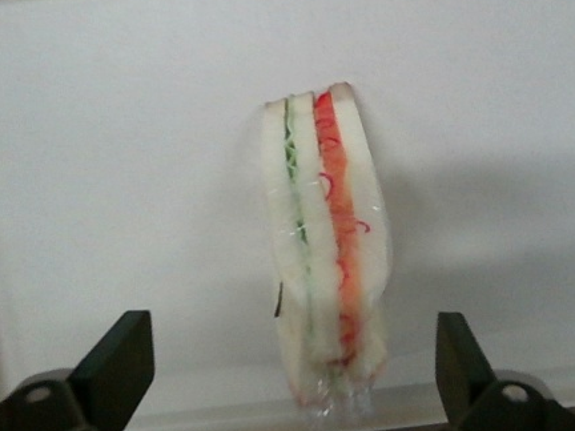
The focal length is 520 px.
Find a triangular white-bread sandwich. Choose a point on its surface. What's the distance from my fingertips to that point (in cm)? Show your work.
Where the fingertips would meet: at (298, 322), depth ~ 16.3 cm
Triangular white-bread sandwich: at (322, 250), depth ~ 21.6 cm
Forward = object depth - fingertip depth = 21.6 - 16.3 = 5.3 cm
Right of the fingertips ~ 0.6 cm
Down from the fingertips ~ -1.3 cm
Distance = sqrt(forward**2 + right**2 + down**2) = sqrt(5.3**2 + 0.6**2 + (-1.3)**2) = 5.5 cm
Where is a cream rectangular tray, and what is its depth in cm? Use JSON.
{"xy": [68, 97], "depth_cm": 27.3}
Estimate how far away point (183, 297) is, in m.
0.288
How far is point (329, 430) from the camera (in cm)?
29.8
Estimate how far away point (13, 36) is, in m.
0.268
